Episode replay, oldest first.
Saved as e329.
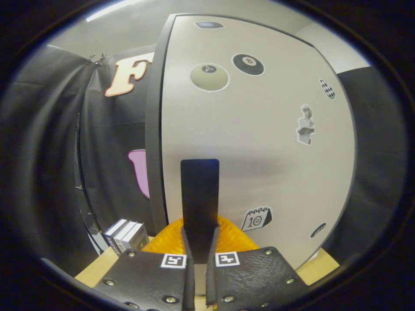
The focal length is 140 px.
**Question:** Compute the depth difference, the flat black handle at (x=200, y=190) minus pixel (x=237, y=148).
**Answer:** -3.1 cm

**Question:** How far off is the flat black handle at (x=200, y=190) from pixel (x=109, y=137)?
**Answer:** 58.7 cm

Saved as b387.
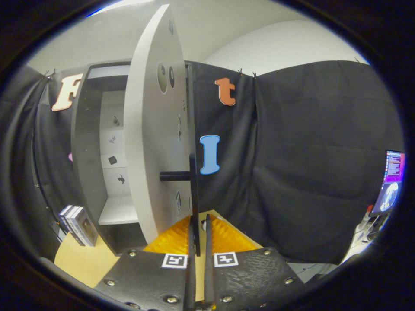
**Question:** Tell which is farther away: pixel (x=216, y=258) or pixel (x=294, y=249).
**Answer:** pixel (x=294, y=249)

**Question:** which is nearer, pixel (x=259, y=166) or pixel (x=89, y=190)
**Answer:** pixel (x=89, y=190)

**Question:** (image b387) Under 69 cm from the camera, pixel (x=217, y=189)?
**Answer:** no

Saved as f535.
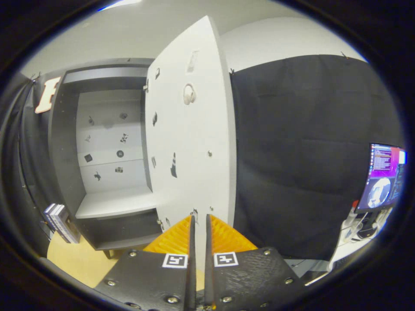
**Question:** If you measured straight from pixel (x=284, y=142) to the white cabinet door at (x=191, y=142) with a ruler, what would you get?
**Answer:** 82.6 cm

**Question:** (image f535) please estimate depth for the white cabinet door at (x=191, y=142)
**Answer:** 20.1 cm

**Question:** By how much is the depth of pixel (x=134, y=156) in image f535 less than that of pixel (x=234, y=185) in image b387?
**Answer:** 49.2 cm

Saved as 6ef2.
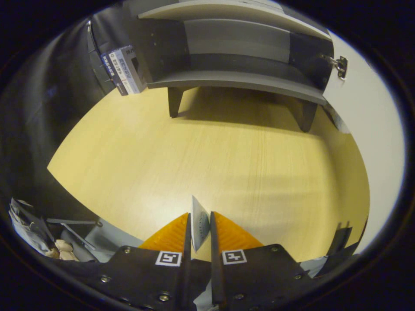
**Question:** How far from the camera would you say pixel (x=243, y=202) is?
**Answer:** 20.8 cm

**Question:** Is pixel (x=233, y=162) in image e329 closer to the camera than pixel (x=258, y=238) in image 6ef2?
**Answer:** yes

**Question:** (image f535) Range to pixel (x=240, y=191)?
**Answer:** 113.5 cm

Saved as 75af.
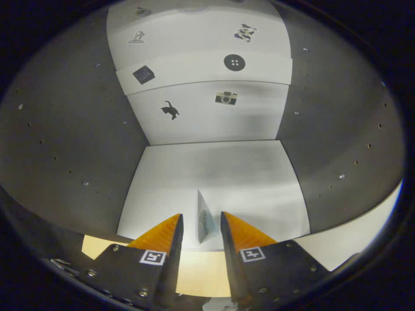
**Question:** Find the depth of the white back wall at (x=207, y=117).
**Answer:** 29.7 cm

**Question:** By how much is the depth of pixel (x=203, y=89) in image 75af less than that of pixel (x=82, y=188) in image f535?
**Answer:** 20.9 cm

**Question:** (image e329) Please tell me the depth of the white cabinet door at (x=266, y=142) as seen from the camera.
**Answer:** 14.3 cm

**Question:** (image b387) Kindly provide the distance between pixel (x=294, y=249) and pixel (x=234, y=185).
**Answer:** 86.1 cm

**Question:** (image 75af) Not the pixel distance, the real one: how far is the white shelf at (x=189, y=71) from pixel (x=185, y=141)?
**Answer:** 19.2 cm

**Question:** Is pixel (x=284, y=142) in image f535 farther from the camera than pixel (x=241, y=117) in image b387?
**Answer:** no

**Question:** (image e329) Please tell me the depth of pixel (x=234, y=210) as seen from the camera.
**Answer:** 14.4 cm

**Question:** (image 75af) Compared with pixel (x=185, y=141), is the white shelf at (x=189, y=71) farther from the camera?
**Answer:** no

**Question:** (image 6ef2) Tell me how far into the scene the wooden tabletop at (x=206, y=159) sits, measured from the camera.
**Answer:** 26.0 cm

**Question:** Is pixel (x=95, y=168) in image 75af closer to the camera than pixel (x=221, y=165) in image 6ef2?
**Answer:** yes

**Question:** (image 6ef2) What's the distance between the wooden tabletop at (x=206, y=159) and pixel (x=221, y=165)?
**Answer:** 3.0 cm

